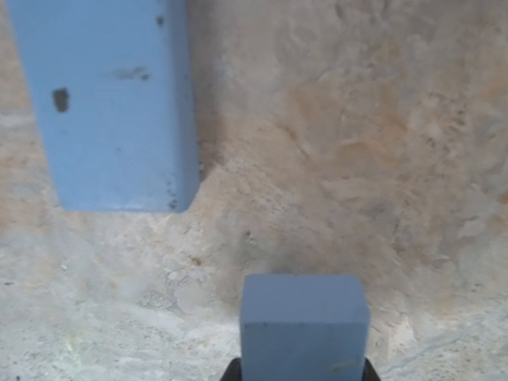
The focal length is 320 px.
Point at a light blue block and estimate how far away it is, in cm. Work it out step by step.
Pixel: (302, 315)
Edges: (241, 366), (363, 366)
Apparent span = 363 - 241 = 122 px
Real span ~ 2.7 cm
Depth = focal length * real span / apparent span = 320 * 2.7 / 122 = 7.1 cm
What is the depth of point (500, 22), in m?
0.075
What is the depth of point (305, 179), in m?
0.089
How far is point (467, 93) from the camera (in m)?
0.081
